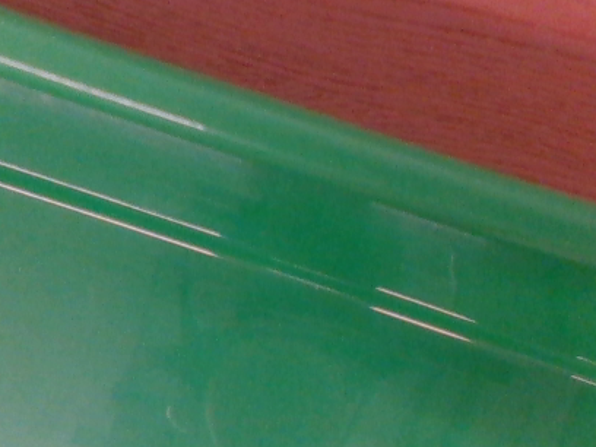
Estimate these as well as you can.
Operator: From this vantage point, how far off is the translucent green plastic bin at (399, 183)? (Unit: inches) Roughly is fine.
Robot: 7 in
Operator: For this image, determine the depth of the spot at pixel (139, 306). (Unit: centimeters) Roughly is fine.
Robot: 29 cm
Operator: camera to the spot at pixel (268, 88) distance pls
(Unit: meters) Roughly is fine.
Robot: 0.30 m
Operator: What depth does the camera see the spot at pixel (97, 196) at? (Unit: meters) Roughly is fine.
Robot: 0.29 m
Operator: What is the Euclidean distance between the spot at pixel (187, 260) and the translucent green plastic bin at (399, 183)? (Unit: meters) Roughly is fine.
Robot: 0.14 m
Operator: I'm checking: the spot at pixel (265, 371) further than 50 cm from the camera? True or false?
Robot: False
